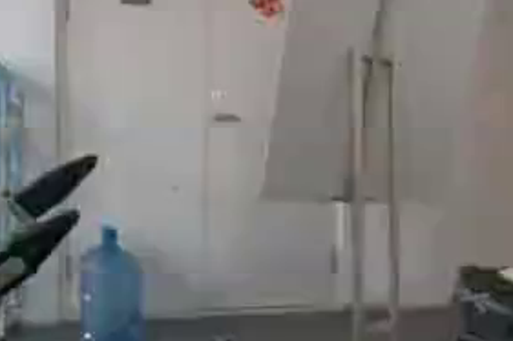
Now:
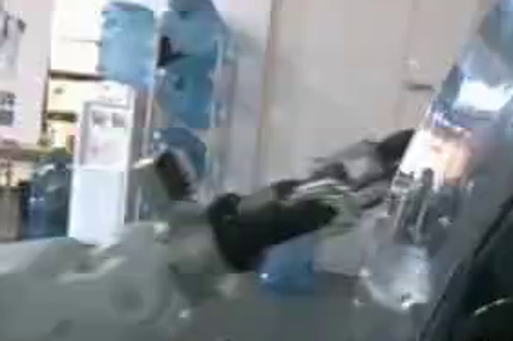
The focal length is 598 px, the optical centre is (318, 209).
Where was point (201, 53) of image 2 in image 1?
out of view
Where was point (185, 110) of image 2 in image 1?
out of view
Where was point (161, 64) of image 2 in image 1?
out of view
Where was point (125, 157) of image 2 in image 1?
out of view
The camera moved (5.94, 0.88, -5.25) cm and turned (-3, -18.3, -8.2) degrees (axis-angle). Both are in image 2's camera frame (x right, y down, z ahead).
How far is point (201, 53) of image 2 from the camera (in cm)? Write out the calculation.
In image 1: out of view, so can't triangulate
Depth ≈ 276.6 cm
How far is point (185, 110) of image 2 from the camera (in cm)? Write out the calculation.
In image 1: out of view, so can't triangulate
Depth ≈ 279.7 cm
